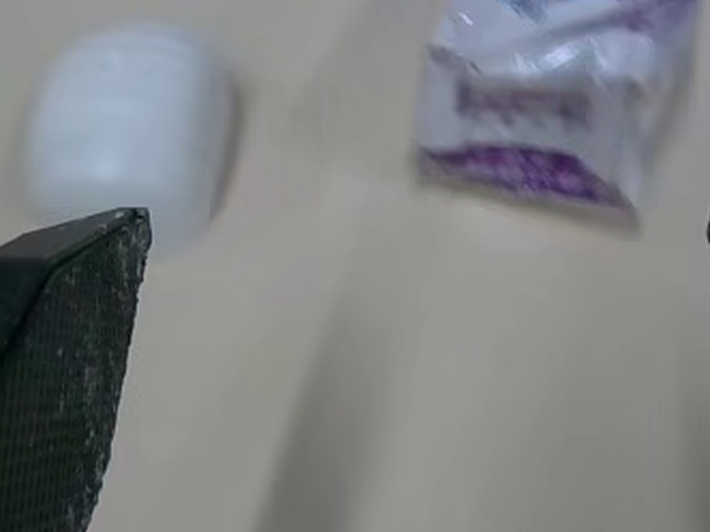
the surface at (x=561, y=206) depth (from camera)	19.9cm
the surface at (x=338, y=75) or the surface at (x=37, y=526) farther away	the surface at (x=338, y=75)
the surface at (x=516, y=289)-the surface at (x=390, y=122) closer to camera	the surface at (x=516, y=289)
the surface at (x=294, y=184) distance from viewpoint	20.7cm
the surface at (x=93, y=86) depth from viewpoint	18.9cm
